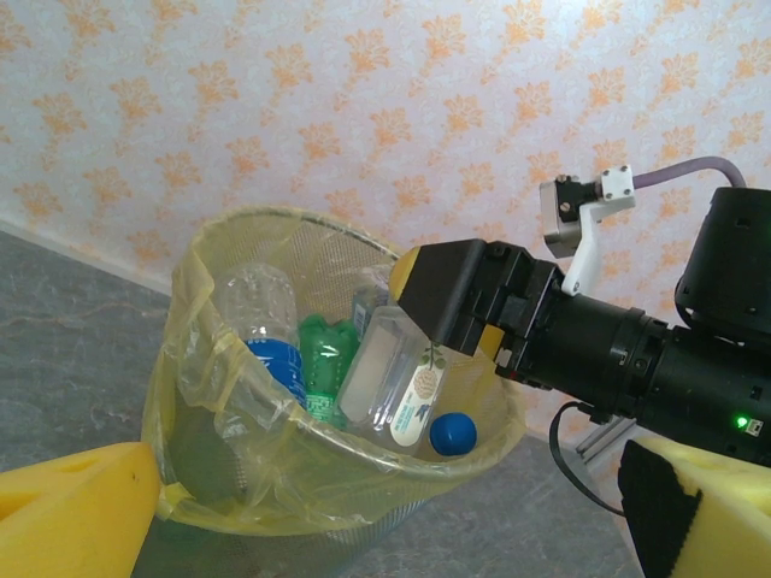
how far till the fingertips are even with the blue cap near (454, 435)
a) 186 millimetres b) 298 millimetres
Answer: a) 186 millimetres
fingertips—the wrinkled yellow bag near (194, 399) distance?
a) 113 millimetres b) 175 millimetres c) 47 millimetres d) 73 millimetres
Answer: b) 175 millimetres
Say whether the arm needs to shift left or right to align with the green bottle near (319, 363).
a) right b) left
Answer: b) left
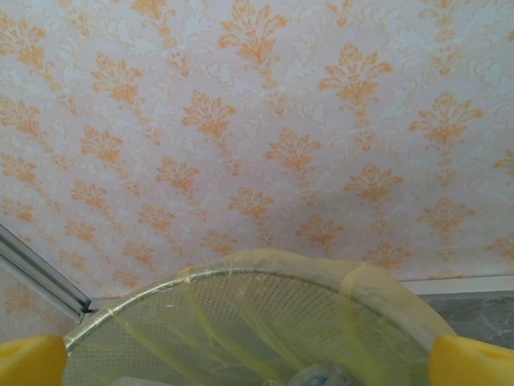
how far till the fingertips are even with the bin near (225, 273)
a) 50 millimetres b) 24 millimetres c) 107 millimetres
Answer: c) 107 millimetres
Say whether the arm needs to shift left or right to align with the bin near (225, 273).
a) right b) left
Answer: b) left
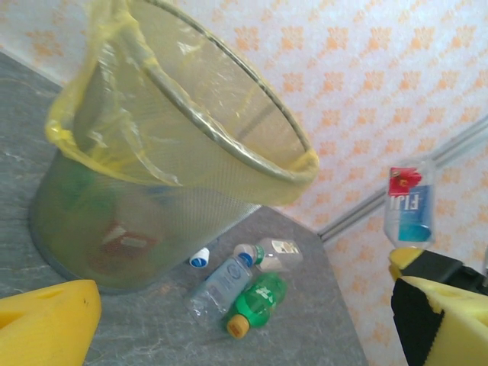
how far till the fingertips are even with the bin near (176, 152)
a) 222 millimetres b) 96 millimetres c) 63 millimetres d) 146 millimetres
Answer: d) 146 millimetres
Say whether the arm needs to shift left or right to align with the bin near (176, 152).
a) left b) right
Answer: a) left
